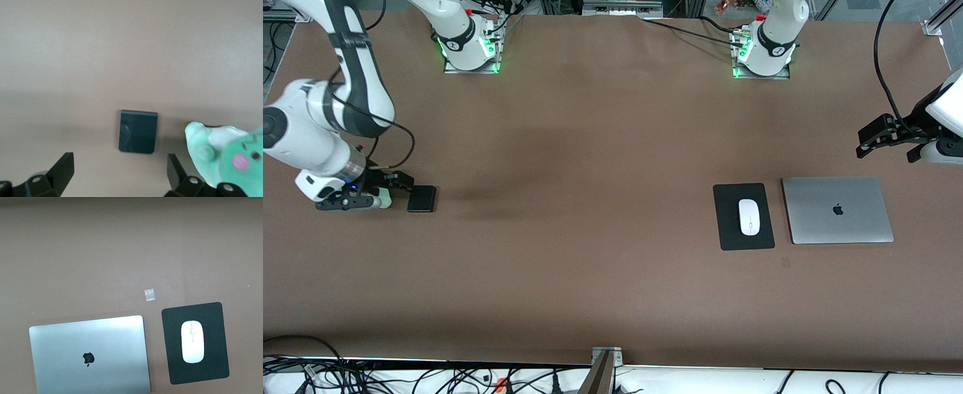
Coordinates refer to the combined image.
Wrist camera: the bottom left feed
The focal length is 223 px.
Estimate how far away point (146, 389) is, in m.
0.599
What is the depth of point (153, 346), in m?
0.601
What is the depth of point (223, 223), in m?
0.585
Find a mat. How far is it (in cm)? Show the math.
Pixel: (215, 366)
Opposite edges: (191, 305), (200, 381)
Size in the image = √((200 - 191)² + (381 - 305)²) = 77 px
True size ≈ 20.8 cm
Depth = focal length × true size / size in the image = 223 × 20.8 / 77 = 60.2 cm
